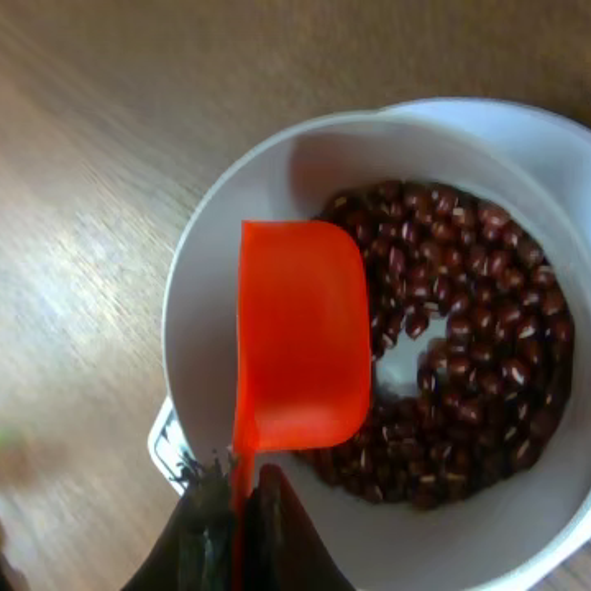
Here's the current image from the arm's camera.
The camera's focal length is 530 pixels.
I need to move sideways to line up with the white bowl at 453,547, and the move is 0.052 m right.
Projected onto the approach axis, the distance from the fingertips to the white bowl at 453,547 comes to 0.024 m.
